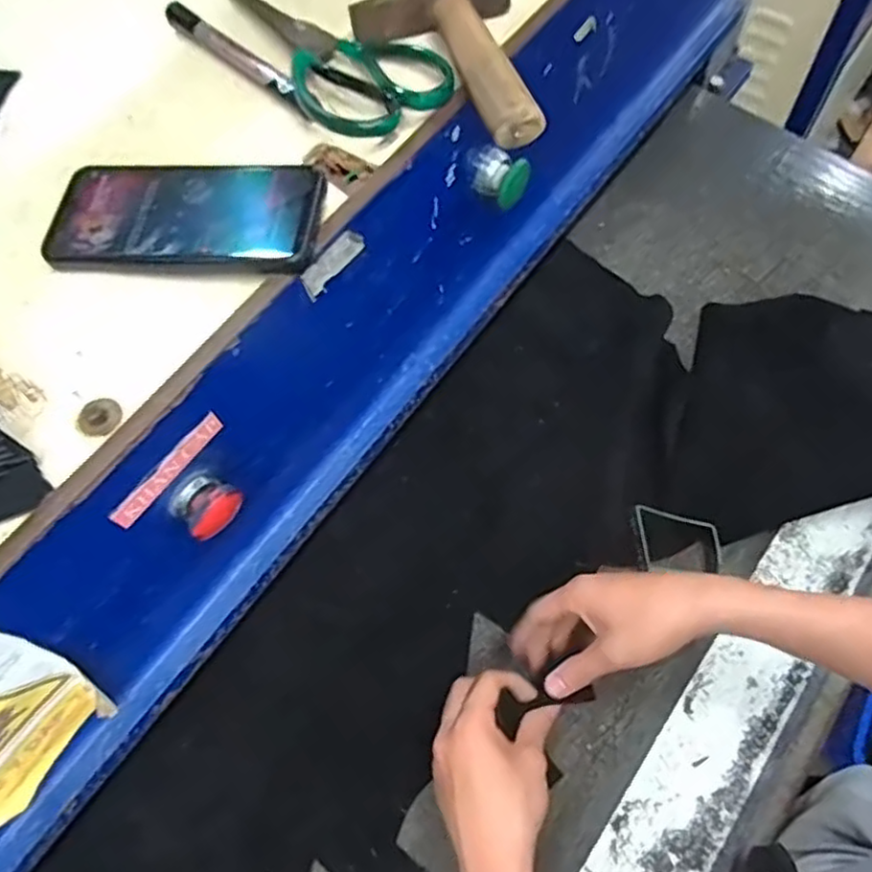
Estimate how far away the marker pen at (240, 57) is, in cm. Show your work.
Opposite edges: (165, 9), (295, 97)
True size parallel to the image plane ≈ 10.7 cm
Size in pixels = √((295 − 165)² + (97 − 9)²) = 157 px
Focal length ≈ 660 px
Distance from the camera = focal length × true size / size in pixels = 660 × 10.7 / 157 = 45.0 cm
